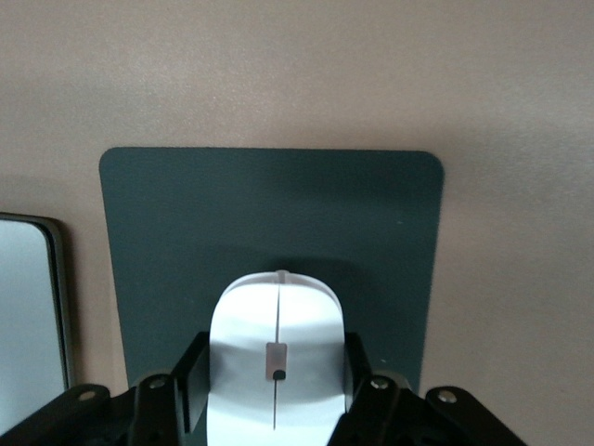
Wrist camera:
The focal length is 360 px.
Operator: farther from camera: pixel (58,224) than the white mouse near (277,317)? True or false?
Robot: true
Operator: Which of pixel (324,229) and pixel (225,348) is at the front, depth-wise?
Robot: pixel (225,348)
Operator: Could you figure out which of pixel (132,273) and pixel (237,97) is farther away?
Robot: pixel (132,273)
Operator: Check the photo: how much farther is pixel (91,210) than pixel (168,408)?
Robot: 7.9cm
